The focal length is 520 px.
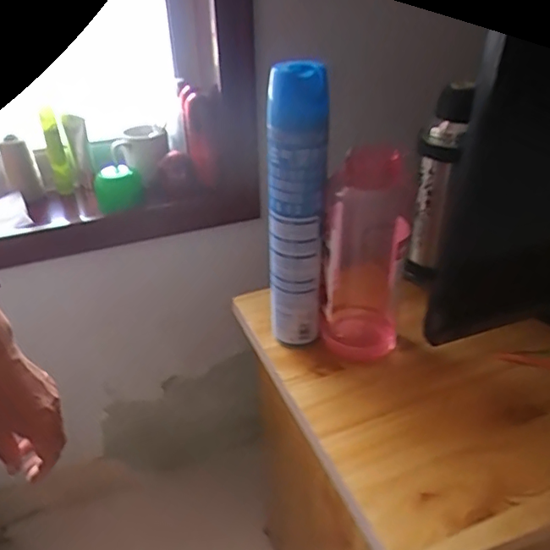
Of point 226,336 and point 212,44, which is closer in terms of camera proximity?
point 212,44

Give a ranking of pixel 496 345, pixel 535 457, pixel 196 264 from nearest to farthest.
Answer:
pixel 535 457, pixel 496 345, pixel 196 264

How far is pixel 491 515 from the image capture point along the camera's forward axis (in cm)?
48.7

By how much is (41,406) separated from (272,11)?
0.589 metres

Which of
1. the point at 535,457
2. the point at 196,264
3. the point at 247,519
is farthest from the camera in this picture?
the point at 247,519

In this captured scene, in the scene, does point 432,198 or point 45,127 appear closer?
point 432,198

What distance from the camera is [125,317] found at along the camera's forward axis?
100.9 centimetres

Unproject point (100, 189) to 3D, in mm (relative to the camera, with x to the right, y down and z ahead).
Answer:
(-303, -148, 907)

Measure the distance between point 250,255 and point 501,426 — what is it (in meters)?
0.494

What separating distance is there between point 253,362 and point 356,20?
2.151 feet

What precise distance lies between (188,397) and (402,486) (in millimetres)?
658

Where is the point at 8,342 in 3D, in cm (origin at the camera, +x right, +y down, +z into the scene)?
(-25.4, 6.4, 49.6)

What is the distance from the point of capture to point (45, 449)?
1.695ft

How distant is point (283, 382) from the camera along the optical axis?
0.631 metres

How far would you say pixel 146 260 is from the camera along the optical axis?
0.959 meters

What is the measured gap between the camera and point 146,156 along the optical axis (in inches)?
35.13

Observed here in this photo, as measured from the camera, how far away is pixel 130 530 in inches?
47.74

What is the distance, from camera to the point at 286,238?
0.600 m

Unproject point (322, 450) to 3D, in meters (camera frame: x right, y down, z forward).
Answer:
(0.051, 0.187, 0.557)

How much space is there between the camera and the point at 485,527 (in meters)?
0.475

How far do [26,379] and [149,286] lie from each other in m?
0.485

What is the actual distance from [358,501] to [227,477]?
0.728 m

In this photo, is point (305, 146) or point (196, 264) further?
point (196, 264)
